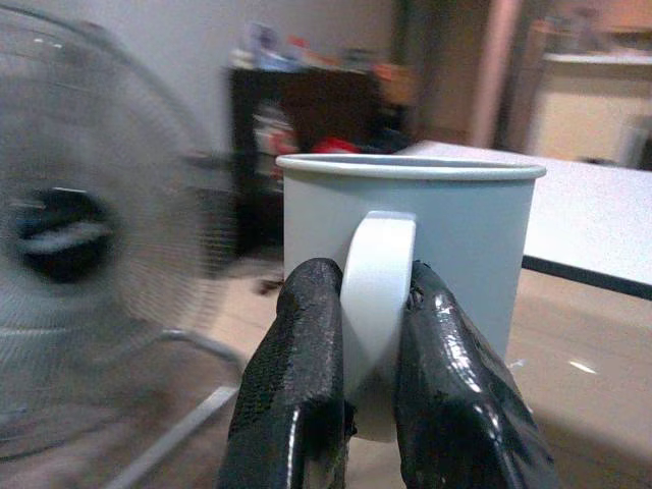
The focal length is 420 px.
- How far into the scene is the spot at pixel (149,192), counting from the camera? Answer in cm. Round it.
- 44 cm
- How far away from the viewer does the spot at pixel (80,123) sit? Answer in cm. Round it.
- 39 cm
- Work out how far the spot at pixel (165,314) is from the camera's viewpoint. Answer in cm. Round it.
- 49 cm
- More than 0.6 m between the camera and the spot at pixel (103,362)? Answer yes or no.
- No
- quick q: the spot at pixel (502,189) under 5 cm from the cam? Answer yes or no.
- No
